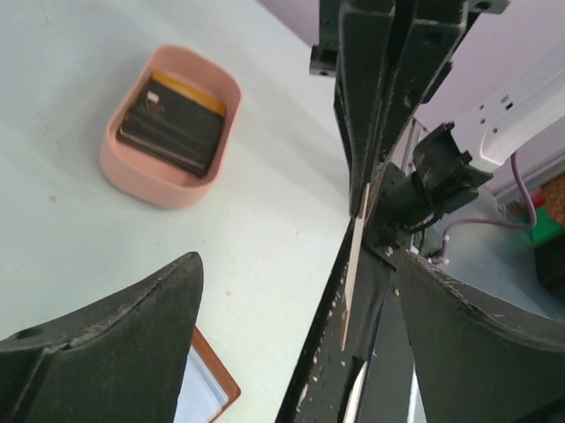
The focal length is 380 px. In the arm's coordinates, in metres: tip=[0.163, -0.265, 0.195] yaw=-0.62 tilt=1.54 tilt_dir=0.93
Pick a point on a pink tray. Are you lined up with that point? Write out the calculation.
Pink tray: pixel (148, 178)
Going straight down, the gripper lands at: (158, 369)
Gap right in the image ≈ -0.050 m
Gap up in the image ≈ 0.134 m
Image right, in the arm's axes = (cos(yaw), sin(yaw)) = (cos(-0.62), sin(-0.62)) = (0.814, -0.581)
Image up, in the arm's axes = (-sin(yaw), cos(yaw)) = (0.581, 0.814)
Move = gap right * image right + gap up * image up = -0.050 * (0.814, -0.581) + 0.134 * (0.581, 0.814) = (0.037, 0.138) m
Goal = tip + move = (0.163, -0.265) + (0.037, 0.138) = (0.200, -0.127) m
Length of the move = sqrt(0.037^2 + 0.138^2) = 0.143 m
Lined up (within 0.02 m)? 0.143 >= 0.02, so no
